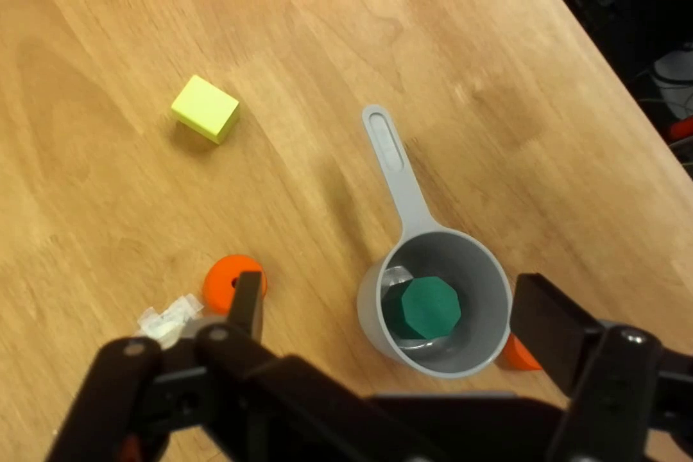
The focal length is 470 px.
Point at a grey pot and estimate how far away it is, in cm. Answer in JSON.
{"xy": [444, 238], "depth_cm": 28.8}
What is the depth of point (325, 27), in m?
0.362
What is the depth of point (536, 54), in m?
0.397
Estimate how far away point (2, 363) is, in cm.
27.3
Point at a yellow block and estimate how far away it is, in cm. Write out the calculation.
Pixel: (205, 108)
Edge pixels: (192, 130), (219, 89)
Size in the image = √((219 - 192)² + (130 - 89)²) = 49 px
True size ≈ 3.2 cm
Distance = focal length × true size / size in the image = 470 × 3.2 / 49 = 30.7 cm
